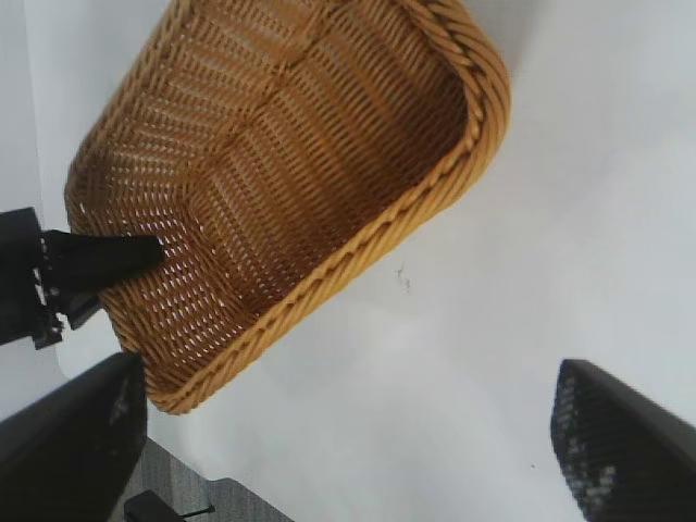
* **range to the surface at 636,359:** 268 millimetres.
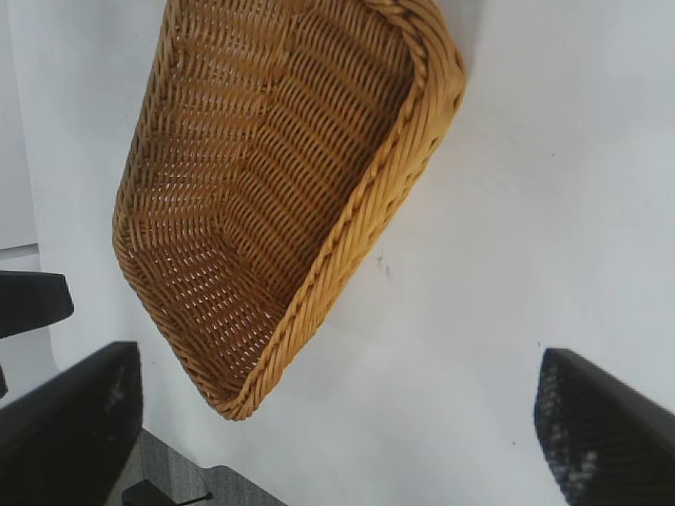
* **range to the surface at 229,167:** 415 millimetres.
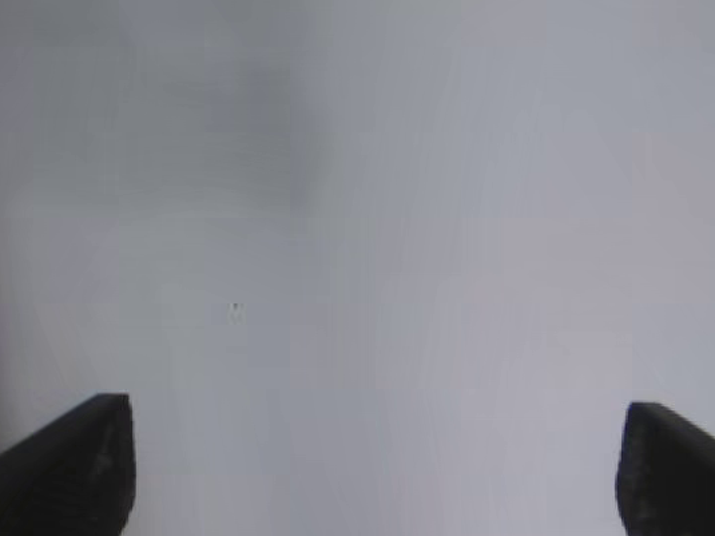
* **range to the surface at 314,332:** 312 millimetres.
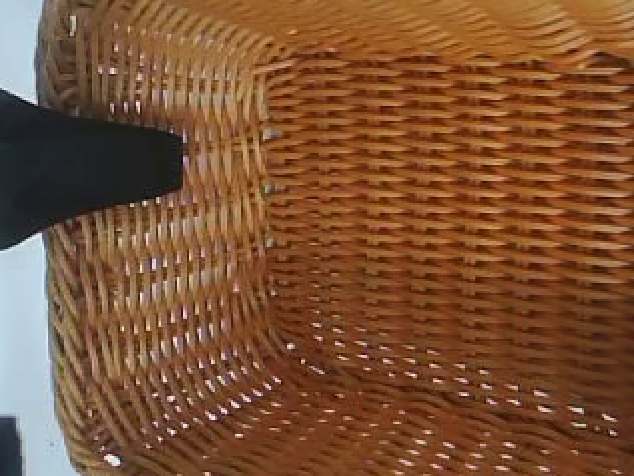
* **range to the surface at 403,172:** 351 millimetres.
